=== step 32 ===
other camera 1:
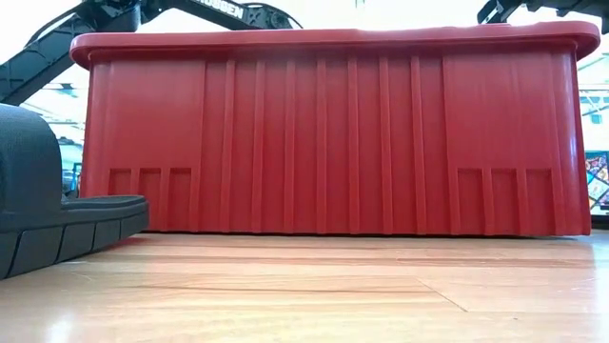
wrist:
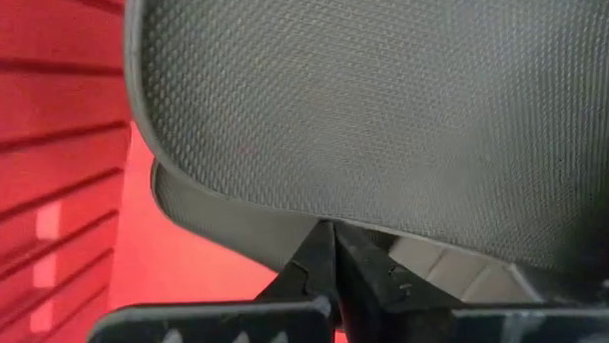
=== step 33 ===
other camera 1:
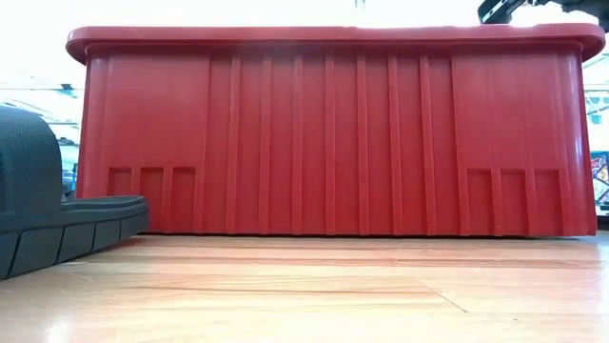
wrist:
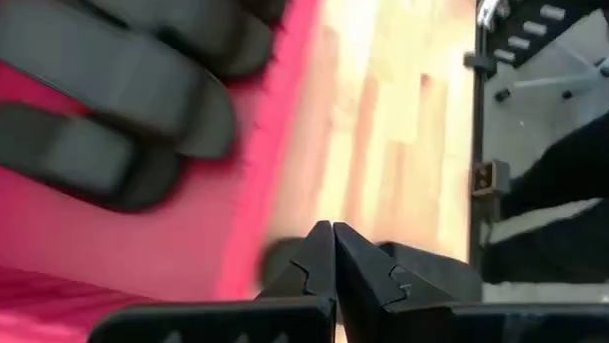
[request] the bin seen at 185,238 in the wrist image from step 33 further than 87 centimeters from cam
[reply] No
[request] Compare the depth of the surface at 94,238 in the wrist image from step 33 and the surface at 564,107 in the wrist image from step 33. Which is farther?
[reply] The surface at 564,107 in the wrist image from step 33
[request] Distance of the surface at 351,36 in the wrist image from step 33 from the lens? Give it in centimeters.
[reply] 50.8 centimeters
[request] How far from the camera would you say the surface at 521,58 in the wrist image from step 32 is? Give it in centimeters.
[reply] 11.6 centimeters
